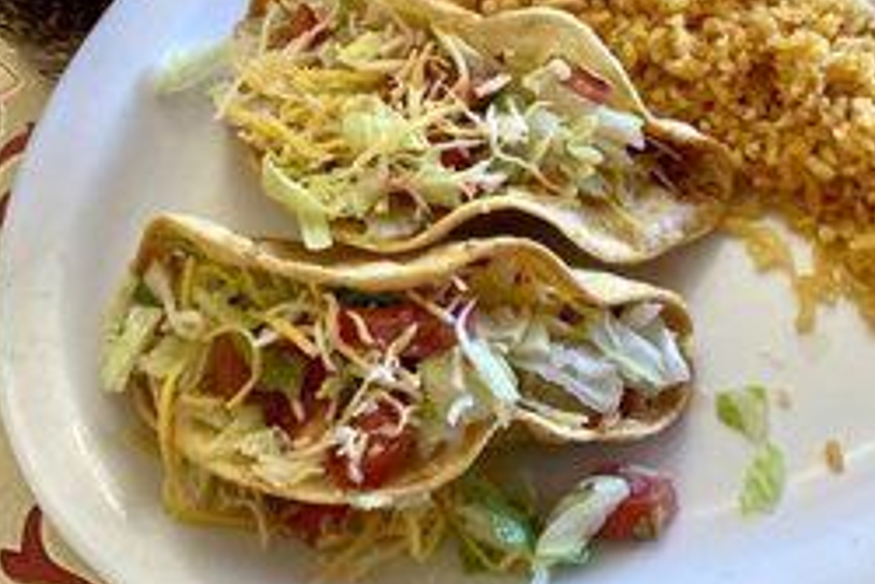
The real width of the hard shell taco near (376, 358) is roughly 52 mm.
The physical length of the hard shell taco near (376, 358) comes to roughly 123 mm.
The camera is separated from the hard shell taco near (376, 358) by 464 mm.
